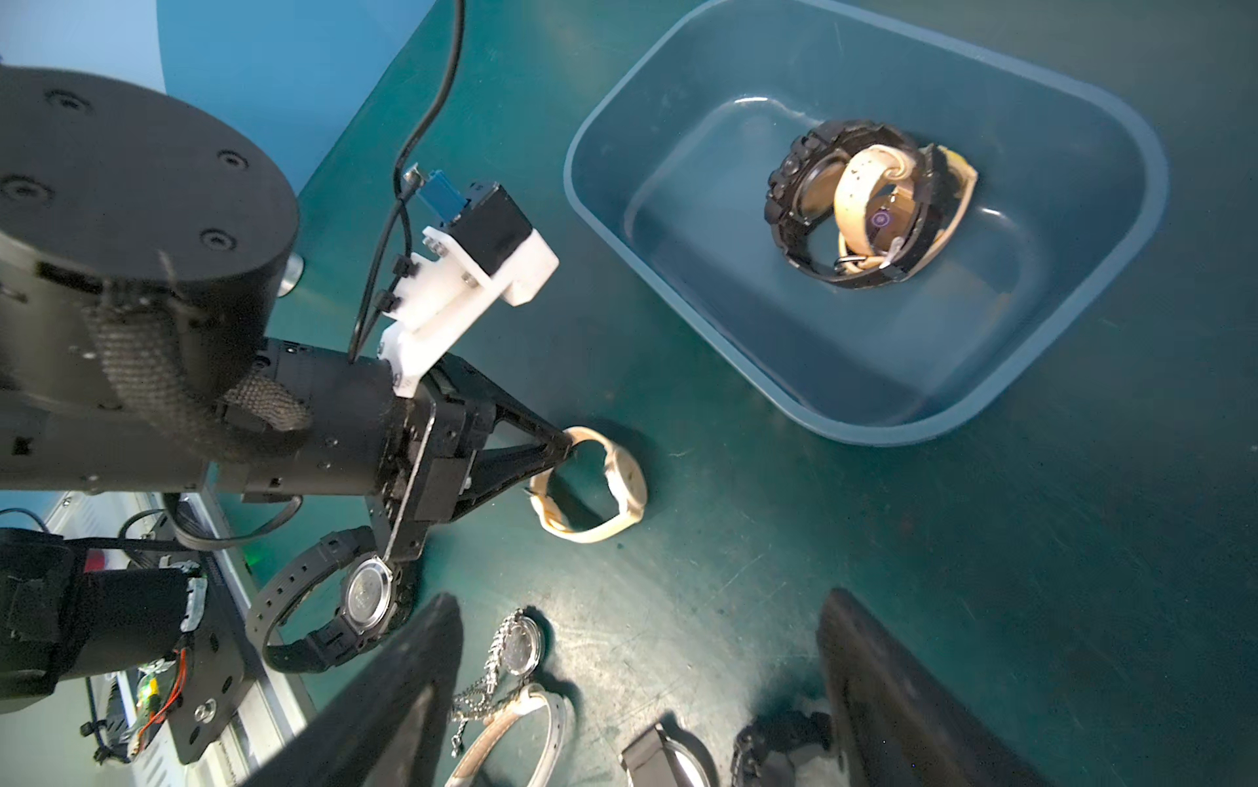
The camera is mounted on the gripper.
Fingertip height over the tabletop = 14.1 centimetres
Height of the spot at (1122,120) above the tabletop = 6.2 centimetres
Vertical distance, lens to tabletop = 24.2 centimetres
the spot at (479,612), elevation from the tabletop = 0.0 centimetres
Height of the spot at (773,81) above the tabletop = 1.6 centimetres
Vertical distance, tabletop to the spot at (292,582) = 6.5 centimetres
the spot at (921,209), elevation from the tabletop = 4.4 centimetres
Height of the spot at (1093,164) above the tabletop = 4.6 centimetres
